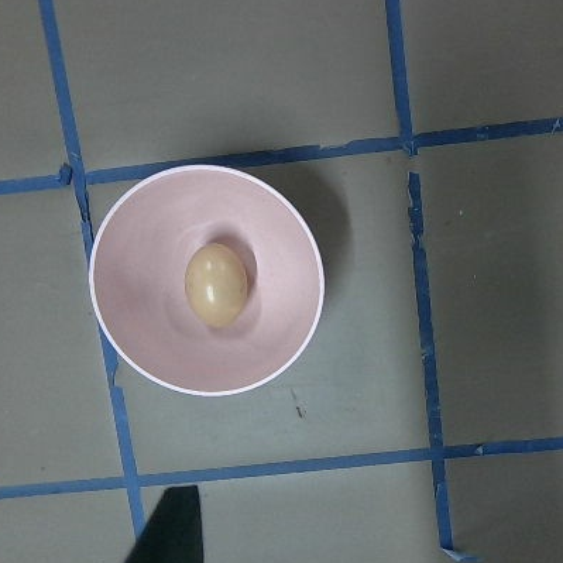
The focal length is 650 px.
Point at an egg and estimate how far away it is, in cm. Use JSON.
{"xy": [215, 274], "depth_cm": 44.2}
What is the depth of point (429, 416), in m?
0.498
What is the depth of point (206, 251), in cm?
44.8
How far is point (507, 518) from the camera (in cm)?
51.0
